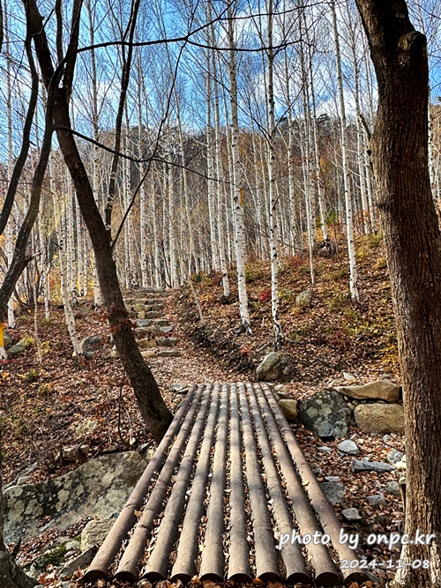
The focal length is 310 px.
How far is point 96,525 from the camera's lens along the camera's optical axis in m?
2.79

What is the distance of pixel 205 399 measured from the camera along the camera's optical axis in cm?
460

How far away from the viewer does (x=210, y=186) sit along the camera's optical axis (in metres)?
13.2

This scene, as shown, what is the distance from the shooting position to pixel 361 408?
14.4 feet

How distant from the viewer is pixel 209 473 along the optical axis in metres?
2.59

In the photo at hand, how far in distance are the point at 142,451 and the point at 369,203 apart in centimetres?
1491

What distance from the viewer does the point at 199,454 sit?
2939 mm

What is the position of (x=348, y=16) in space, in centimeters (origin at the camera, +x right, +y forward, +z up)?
(370, 892, 801)

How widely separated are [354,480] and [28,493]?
404cm

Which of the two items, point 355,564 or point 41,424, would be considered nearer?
point 355,564

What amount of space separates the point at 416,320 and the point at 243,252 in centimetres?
692

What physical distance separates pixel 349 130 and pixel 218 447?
23698 millimetres

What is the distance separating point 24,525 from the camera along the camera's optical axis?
12.2 feet

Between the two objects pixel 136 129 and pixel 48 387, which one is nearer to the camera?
pixel 48 387

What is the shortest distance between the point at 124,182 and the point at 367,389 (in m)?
16.0

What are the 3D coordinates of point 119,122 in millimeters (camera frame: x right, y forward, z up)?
(-1264, 3873, 2142)

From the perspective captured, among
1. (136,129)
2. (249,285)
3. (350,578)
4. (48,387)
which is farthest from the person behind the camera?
(136,129)

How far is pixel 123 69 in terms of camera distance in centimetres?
364

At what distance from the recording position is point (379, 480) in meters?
3.12

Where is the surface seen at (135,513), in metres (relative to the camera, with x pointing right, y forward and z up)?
(-0.58, 2.12, -1.51)

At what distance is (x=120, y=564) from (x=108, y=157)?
820 inches

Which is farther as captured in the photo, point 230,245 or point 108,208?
point 230,245

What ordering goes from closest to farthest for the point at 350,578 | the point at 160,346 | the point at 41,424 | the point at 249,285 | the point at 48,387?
the point at 350,578 → the point at 41,424 → the point at 48,387 → the point at 160,346 → the point at 249,285
